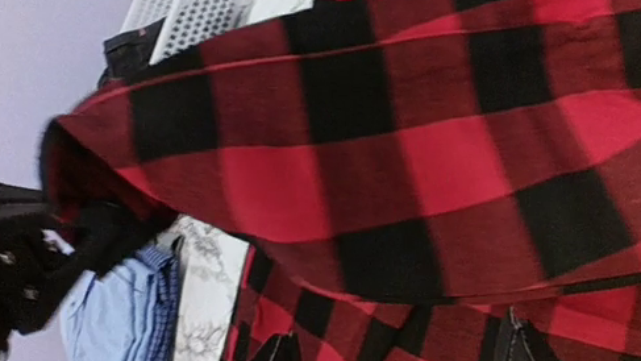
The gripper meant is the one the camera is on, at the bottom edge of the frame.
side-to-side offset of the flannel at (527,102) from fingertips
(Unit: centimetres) 6.9 centimeters right
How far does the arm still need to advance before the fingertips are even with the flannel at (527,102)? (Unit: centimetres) approximately 13.2 centimeters
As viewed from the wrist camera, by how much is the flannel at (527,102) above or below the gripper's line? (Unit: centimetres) 0.5 centimeters up
